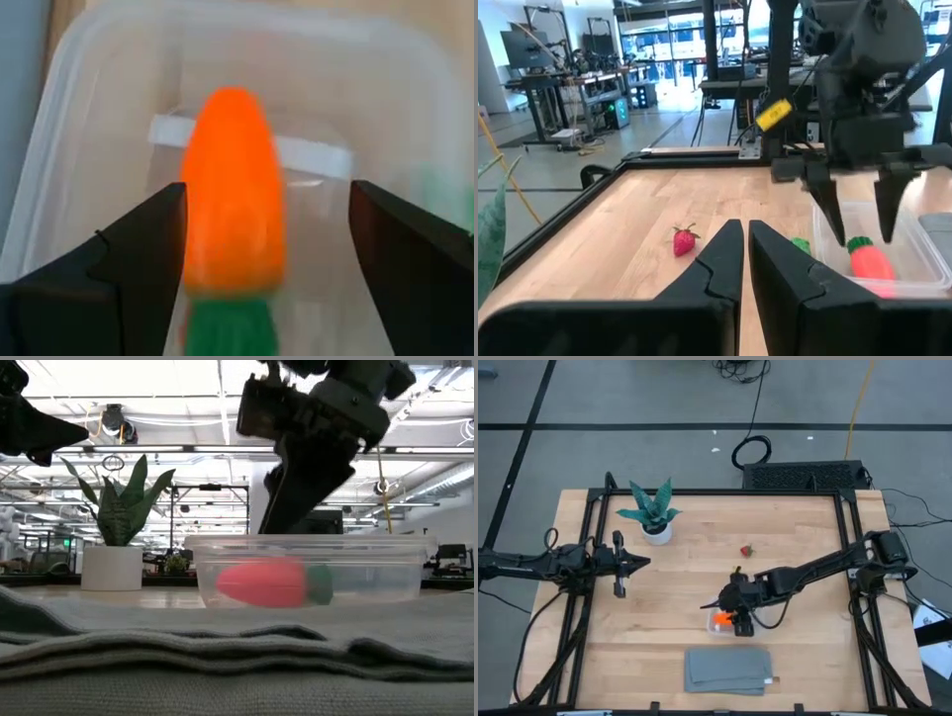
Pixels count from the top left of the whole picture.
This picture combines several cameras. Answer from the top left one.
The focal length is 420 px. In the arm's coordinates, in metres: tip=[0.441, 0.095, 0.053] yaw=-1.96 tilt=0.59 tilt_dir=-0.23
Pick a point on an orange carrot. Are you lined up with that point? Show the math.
Orange carrot: pixel (232, 202)
Going straight down, the gripper lands at: (268, 198)
Error right in the image: about -0.010 m
Error up in the image: about -0.001 m
Image right, in the arm's axes = (cos(yaw), sin(yaw)) = (cos(-1.96), sin(-1.96)) = (-0.379, -0.925)
Image up, in the arm's axes = (-sin(yaw), cos(yaw)) = (0.925, -0.379)
Move = error right * image right + error up * image up = -0.010 * (-0.379, -0.925) + (-0.001) * (0.925, -0.379) = (0.003, 0.010) m
New position = tip + move = (0.441, 0.095) + (0.003, 0.010) = (0.444, 0.105) m
Length of the move = sqrt(0.003^2 + 0.010^2) = 0.010 m
Lined up (within 0.02 m)? 0.010 < 0.02, so yes
